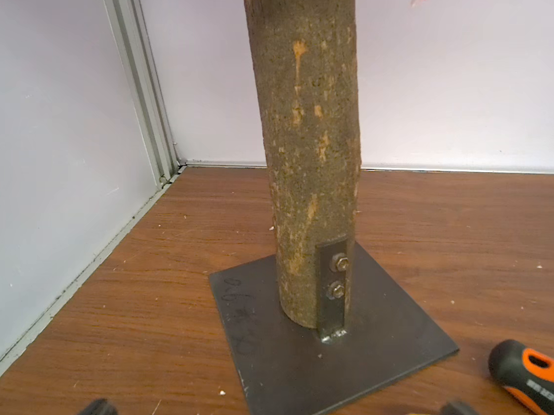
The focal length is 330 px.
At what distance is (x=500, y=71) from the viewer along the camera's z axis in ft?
1.32

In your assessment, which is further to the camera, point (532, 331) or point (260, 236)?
point (260, 236)

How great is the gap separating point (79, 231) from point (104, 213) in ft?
0.14

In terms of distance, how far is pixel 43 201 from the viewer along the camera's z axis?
32.0cm

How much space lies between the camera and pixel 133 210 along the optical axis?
0.44 meters

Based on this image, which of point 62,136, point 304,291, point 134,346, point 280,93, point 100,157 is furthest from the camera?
point 100,157

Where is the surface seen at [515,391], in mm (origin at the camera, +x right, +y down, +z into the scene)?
(136, 99, 188)

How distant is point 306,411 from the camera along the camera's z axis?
197 millimetres

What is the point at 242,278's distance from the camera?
0.29m

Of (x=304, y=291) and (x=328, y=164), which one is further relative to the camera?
(x=304, y=291)

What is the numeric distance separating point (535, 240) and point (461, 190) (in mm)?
98

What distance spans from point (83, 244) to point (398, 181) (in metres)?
0.38

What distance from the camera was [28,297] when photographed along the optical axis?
29.9cm

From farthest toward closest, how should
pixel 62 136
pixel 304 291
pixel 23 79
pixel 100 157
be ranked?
pixel 100 157
pixel 62 136
pixel 23 79
pixel 304 291

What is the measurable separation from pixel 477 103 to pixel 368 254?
264mm

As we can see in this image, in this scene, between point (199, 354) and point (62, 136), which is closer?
point (199, 354)

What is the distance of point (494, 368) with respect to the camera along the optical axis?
0.640ft

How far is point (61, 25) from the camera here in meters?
0.34

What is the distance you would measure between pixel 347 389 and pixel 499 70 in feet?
1.29

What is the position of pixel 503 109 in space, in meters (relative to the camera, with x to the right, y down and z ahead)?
(0.283, -0.115, 0.422)

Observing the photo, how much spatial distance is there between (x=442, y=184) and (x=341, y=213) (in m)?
0.27

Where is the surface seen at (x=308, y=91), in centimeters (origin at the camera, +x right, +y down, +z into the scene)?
(1.5, -5.0, 15.8)

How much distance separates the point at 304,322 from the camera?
0.24 m
